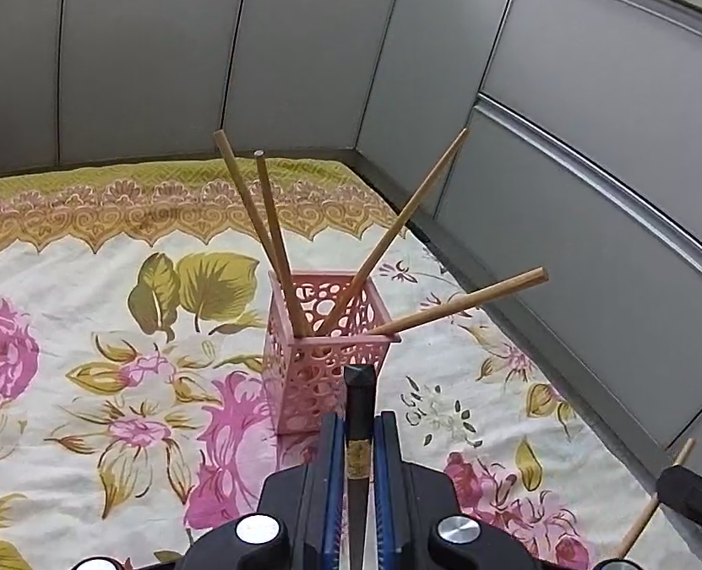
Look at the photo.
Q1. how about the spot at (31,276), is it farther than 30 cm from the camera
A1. Yes.

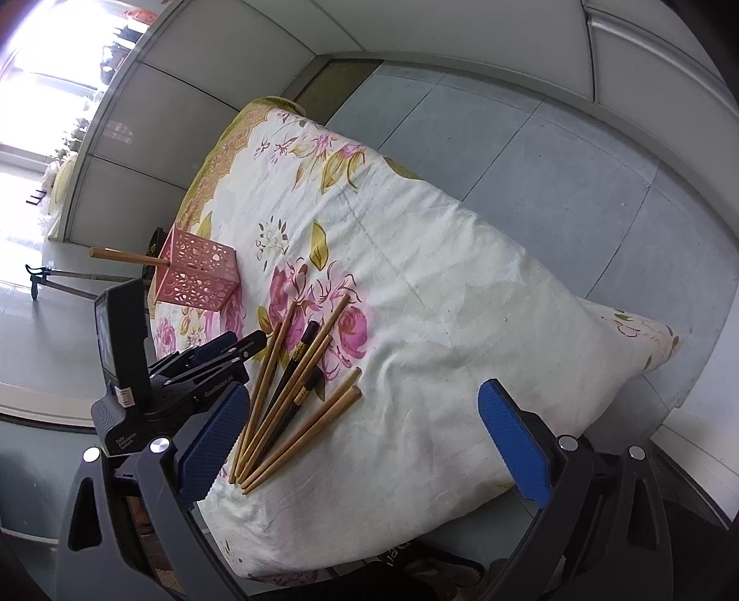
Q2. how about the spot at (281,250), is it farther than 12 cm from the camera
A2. Yes.

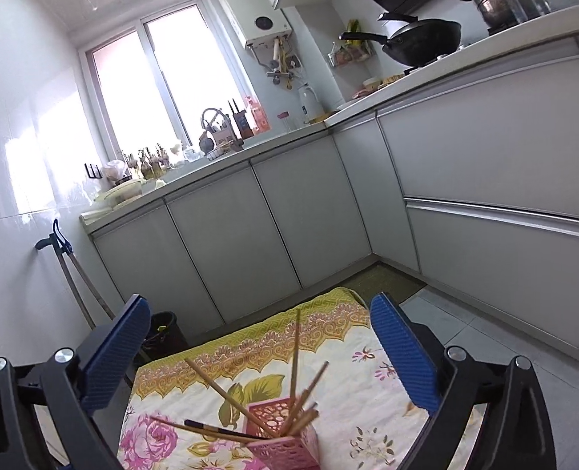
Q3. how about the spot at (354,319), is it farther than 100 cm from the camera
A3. No.

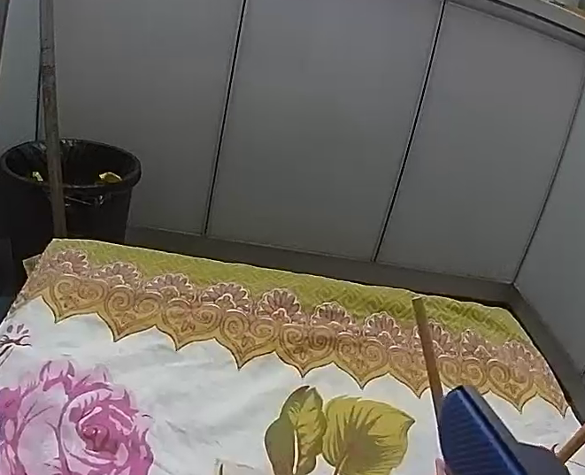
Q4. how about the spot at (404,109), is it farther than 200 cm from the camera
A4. No.

